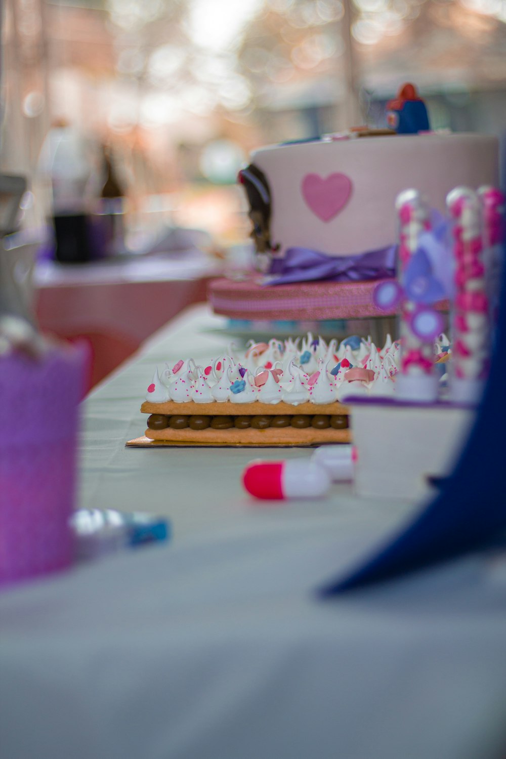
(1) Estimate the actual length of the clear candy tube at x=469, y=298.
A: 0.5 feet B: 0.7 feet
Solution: A
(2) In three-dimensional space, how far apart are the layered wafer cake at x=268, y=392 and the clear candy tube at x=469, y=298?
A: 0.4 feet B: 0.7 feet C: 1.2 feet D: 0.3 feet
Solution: B
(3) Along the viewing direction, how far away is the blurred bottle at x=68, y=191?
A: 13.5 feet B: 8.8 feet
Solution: B
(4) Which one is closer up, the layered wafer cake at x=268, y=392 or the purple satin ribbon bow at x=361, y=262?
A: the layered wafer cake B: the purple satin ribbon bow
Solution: A
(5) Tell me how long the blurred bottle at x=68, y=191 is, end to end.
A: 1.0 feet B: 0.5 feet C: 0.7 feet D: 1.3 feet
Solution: A
